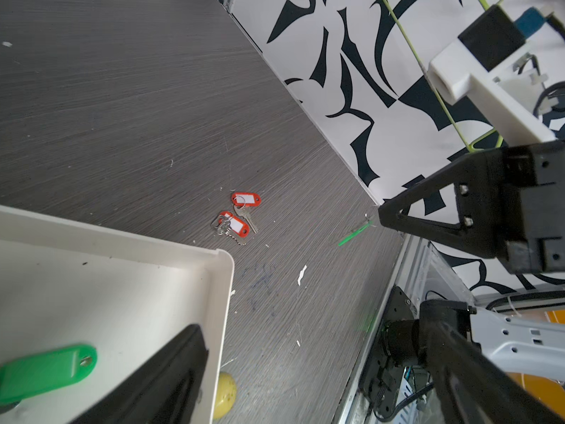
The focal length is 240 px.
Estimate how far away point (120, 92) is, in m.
0.336
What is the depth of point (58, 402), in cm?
15.1
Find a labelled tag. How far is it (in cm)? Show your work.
Location: (243, 199)
Endpoints: (231, 199), (261, 199)
Size in pixels = 261 − 231 = 30 px
True size ≈ 4.8 cm
Depth = focal length × true size / size in pixels = 240 × 4.8 / 30 = 38.4 cm
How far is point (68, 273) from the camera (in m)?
0.178
